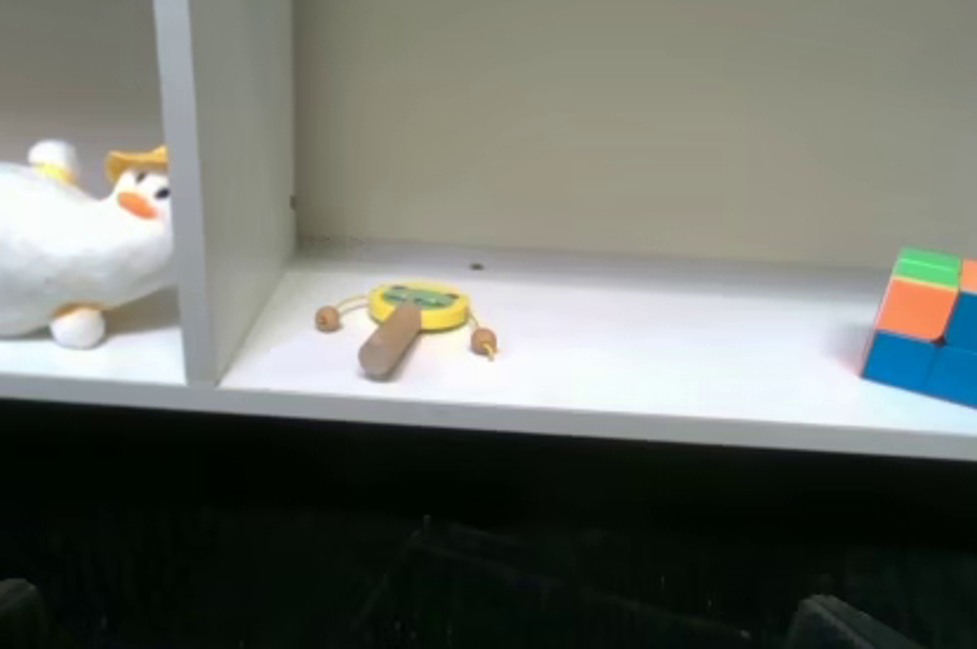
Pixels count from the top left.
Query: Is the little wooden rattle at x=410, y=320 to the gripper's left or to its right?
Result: left
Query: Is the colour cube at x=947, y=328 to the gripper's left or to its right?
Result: right
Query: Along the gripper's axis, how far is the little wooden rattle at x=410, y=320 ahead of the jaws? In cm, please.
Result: 27.5
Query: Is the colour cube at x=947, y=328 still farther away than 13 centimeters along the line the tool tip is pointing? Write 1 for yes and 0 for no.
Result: 1
